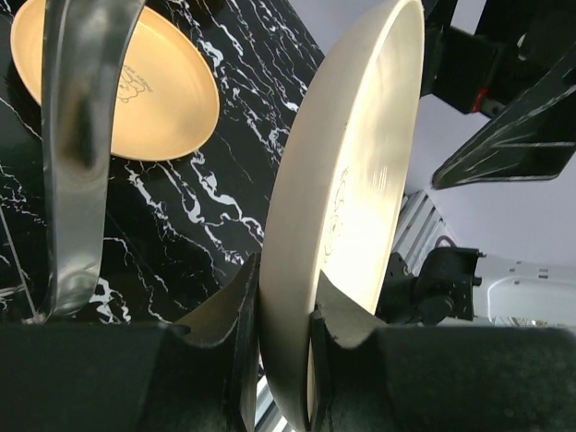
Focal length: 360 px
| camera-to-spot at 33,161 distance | 31.0 centimeters |
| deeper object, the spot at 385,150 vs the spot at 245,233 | the spot at 245,233 |
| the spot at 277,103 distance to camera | 54.4 centimeters |
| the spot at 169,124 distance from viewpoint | 40.3 centimeters |
